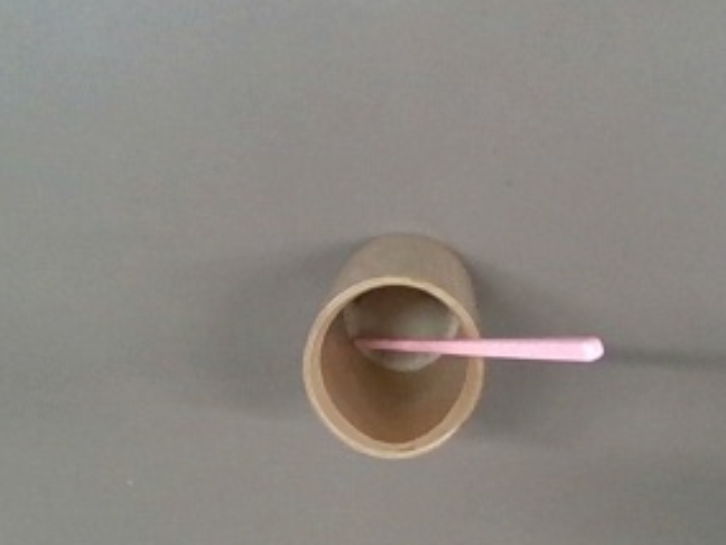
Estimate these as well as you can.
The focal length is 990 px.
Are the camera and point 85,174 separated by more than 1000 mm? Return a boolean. false
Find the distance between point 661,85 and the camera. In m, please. 0.517 m
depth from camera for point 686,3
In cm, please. 50.6 cm
